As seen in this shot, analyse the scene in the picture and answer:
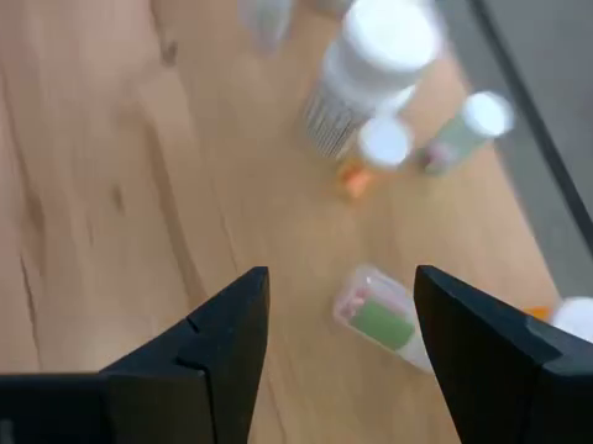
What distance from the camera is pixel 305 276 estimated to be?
23.2 centimetres

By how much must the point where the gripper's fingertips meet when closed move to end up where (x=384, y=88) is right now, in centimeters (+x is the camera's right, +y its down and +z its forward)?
(2.6, -8.0, 7.5)

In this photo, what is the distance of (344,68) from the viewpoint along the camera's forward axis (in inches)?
7.28

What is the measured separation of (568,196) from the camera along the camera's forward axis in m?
1.461

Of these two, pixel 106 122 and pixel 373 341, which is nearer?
pixel 373 341

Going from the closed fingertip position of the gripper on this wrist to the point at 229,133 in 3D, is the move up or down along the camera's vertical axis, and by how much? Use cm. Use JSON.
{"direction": "up", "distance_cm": 7.2}

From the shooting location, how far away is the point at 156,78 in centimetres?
40.7

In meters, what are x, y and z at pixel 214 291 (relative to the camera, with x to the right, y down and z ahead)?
(-0.073, 0.062, 0.364)

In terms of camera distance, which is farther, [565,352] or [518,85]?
[518,85]

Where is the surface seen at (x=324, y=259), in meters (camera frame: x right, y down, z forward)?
(0.017, 0.022, 0.236)

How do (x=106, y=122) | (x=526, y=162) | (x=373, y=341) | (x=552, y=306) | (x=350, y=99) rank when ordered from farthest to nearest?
(x=526, y=162) → (x=106, y=122) → (x=552, y=306) → (x=373, y=341) → (x=350, y=99)

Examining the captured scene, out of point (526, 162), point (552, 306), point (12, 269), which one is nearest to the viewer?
point (552, 306)

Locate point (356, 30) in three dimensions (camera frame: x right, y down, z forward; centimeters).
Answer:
(2.6, -8.2, 16.9)

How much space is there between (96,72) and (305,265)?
1.025ft

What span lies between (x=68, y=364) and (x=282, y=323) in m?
0.215

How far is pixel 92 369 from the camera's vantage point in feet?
1.091

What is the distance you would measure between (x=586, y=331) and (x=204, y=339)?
19.3cm

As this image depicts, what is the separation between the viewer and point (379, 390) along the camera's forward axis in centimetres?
22.2

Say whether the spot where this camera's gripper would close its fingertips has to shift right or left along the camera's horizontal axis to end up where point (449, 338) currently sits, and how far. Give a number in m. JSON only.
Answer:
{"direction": "right", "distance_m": 0.019}

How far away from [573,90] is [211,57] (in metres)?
1.875

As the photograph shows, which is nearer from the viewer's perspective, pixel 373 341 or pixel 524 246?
pixel 373 341

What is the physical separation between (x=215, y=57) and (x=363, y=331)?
0.193 m

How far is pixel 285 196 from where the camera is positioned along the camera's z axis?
0.242m

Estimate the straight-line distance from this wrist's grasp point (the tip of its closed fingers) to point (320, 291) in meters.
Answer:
0.124

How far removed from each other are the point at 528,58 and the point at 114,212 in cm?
181.3

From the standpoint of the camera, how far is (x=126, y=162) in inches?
14.98

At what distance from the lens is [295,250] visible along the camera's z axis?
9.24 inches
